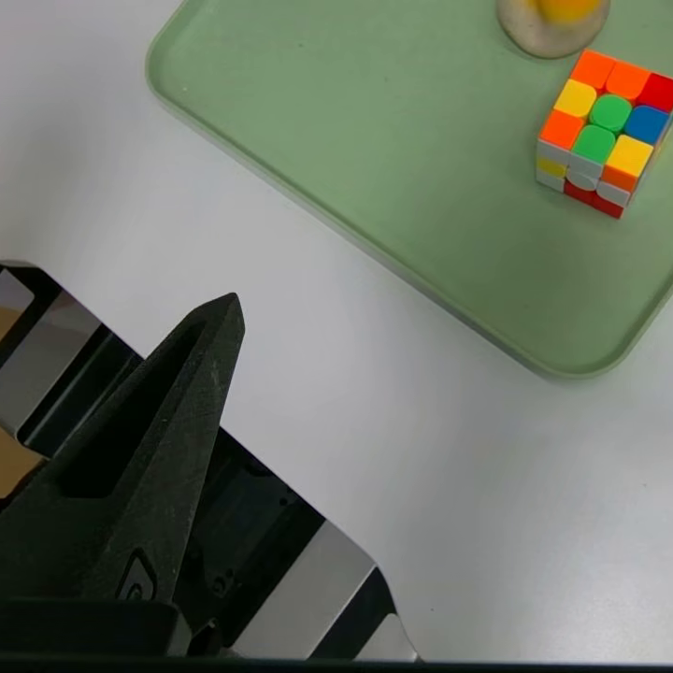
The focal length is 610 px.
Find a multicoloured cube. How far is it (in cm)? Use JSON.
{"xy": [611, 115], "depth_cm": 30.5}
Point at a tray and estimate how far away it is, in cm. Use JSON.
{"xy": [379, 99], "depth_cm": 39.3}
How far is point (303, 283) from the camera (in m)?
0.38
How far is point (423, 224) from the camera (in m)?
0.37
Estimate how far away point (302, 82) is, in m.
0.41
